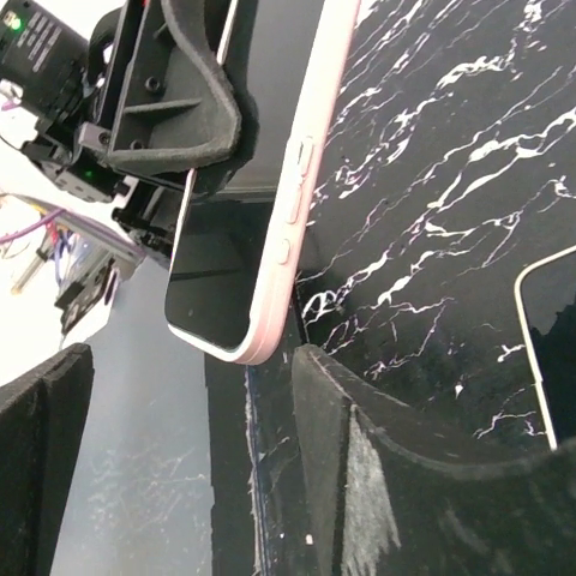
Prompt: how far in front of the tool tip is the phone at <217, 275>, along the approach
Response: 36 millimeters.

